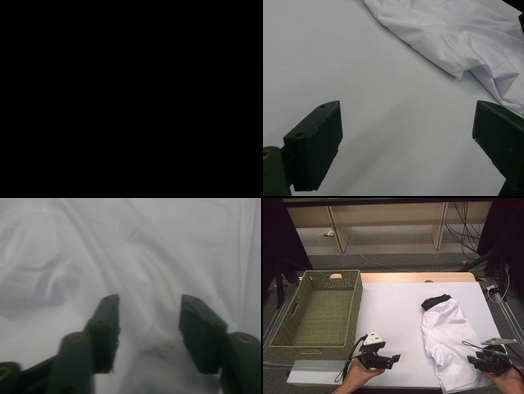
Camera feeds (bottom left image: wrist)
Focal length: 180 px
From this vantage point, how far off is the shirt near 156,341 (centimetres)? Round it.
12 centimetres.
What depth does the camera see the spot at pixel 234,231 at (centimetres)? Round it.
16 centimetres.
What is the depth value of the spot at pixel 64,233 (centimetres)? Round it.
17 centimetres.
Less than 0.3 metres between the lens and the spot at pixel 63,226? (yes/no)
Yes.
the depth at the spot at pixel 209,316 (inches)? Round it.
3 inches.
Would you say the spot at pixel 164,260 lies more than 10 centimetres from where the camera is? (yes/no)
Yes.
